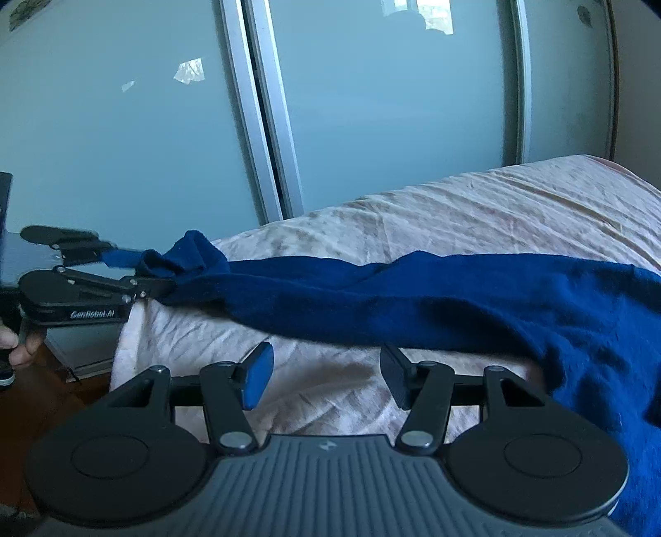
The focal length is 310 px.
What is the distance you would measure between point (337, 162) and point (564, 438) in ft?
2.195

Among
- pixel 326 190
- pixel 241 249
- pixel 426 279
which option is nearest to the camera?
pixel 426 279

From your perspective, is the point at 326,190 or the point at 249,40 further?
the point at 326,190

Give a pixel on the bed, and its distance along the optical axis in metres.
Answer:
(455, 207), 0.313 metres

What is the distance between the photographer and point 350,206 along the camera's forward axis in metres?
0.338

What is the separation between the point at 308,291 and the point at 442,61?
703 millimetres

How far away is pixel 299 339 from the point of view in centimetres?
19.3

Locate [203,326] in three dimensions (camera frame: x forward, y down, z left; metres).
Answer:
(0.204, 0.035, 0.089)

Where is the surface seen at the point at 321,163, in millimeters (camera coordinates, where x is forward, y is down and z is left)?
(639, -247, 16)

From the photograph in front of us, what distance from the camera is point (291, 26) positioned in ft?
1.473

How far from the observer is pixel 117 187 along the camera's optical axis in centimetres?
49.5

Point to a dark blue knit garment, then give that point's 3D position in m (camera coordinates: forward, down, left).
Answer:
(413, 298), at (0.185, 0.013, -0.052)

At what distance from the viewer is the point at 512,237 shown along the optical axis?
260 millimetres

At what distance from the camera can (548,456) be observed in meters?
0.042

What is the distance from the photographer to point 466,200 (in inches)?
12.72

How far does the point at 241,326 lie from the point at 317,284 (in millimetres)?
64

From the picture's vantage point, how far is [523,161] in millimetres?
747

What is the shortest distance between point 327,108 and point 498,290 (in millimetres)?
531
